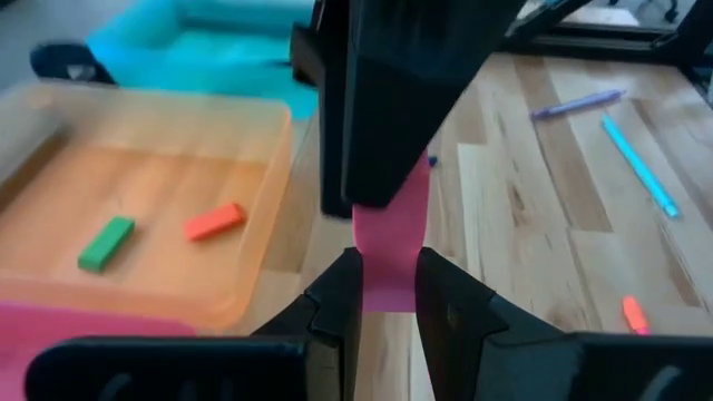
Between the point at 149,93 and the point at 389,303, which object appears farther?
the point at 149,93

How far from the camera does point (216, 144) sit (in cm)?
35.8

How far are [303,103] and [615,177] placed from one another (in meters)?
0.326

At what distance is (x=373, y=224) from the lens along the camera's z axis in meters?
0.098

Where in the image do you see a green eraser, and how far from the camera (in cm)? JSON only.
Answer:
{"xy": [106, 244], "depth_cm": 28.5}

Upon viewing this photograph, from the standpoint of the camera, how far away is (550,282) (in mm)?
282

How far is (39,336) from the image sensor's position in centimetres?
23.3

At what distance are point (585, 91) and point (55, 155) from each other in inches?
23.53

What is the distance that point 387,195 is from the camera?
0.093 m

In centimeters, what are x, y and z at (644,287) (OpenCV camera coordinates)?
(22.4, 6.6, 28.0)

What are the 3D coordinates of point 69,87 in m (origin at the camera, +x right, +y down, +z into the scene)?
(-0.268, -0.108, 0.331)

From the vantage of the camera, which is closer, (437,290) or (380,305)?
(437,290)

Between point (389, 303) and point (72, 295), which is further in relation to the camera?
point (72, 295)

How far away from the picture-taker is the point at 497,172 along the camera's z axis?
357 millimetres

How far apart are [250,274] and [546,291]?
22.6cm

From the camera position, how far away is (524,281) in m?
0.282

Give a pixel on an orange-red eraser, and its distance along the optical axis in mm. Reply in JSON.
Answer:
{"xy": [214, 221], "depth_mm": 302}

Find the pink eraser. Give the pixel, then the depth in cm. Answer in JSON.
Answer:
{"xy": [390, 235], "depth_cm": 10.0}

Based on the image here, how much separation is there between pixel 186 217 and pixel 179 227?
1.1 centimetres

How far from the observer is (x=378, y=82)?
7.7 centimetres
